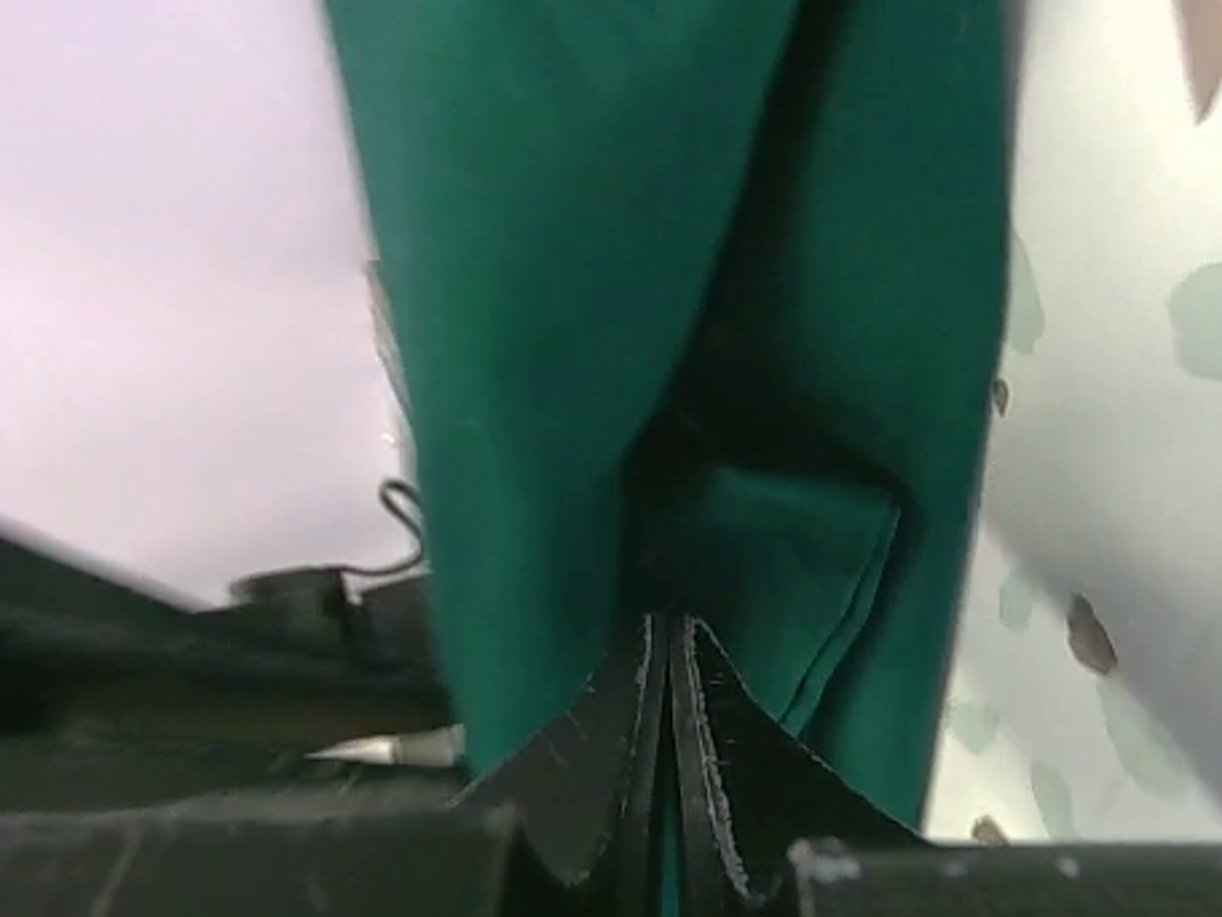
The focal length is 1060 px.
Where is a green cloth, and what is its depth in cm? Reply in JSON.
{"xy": [676, 95], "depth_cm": 12.6}
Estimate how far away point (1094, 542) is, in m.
0.136
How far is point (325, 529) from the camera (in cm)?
86.6
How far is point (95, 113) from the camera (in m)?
0.594
